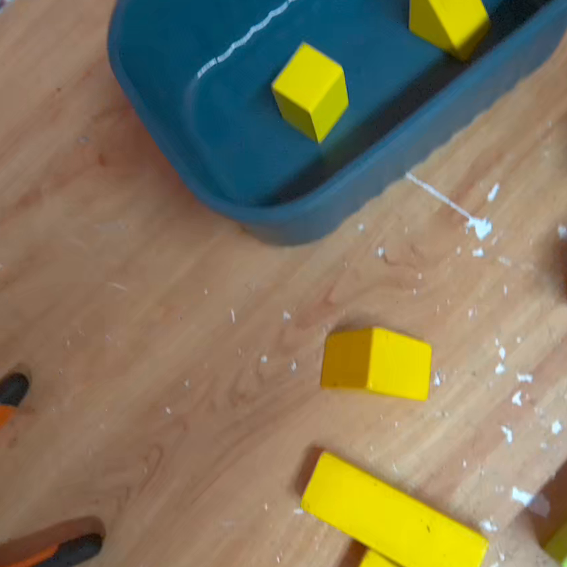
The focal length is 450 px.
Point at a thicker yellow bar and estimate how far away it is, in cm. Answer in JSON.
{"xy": [430, 543], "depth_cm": 22.1}
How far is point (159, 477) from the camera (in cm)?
26.0
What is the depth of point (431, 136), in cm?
23.1
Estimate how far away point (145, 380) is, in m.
0.27
